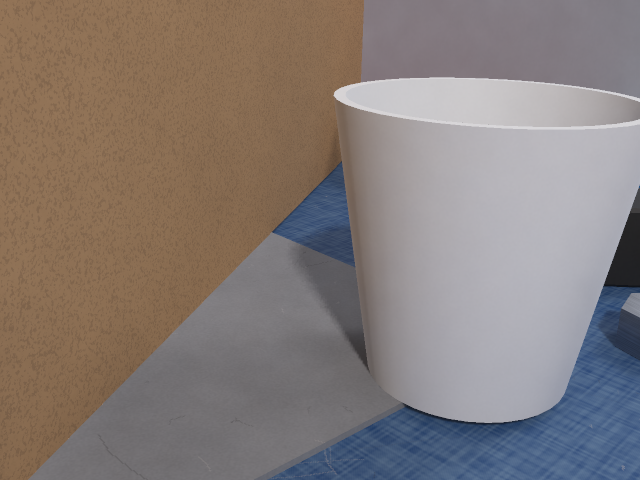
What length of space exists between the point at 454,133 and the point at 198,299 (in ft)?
0.415

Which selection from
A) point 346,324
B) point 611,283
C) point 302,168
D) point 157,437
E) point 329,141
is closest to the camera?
point 157,437

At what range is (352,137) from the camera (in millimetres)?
175

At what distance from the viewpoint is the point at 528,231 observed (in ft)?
0.526

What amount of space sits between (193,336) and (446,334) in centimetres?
8.8

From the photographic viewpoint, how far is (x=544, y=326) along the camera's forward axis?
17.5cm

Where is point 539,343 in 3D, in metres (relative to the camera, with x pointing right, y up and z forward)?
(0.054, -0.025, 0.177)

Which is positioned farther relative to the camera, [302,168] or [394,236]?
[302,168]

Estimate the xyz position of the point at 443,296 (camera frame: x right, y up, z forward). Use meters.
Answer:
(0.029, -0.013, 0.172)

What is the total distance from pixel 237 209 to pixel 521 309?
136 mm

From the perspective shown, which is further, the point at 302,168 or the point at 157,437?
the point at 302,168

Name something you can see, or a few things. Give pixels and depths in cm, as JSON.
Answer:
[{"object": "cup", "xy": [483, 233], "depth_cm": 16.1}]

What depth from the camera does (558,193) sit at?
0.156 metres

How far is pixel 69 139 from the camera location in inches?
6.47

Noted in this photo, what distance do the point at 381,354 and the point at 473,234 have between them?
0.163 ft

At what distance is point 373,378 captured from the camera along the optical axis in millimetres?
207

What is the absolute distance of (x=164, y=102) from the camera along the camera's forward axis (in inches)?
8.20

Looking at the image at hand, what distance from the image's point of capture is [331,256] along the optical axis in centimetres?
30.2
